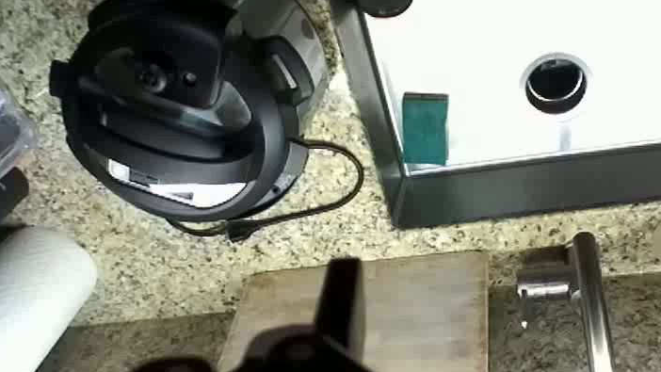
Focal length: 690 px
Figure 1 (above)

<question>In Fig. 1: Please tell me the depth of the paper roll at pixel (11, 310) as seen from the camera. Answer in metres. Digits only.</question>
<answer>0.995</answer>
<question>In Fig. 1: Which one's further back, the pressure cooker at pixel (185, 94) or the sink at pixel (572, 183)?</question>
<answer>sink</answer>
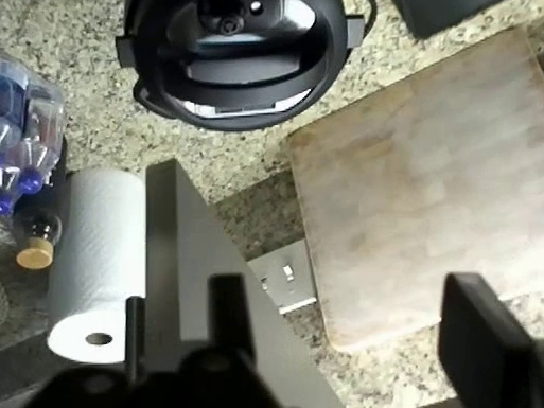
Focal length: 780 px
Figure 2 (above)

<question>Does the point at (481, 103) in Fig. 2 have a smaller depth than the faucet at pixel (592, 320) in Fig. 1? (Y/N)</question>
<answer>N</answer>
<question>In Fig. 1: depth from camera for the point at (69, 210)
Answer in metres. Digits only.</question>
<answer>1.110</answer>
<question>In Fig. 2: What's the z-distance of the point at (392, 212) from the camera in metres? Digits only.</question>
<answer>1.109</answer>
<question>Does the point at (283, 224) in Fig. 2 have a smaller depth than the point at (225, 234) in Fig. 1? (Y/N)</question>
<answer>N</answer>
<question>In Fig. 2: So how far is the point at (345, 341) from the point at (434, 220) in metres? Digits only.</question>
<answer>0.203</answer>
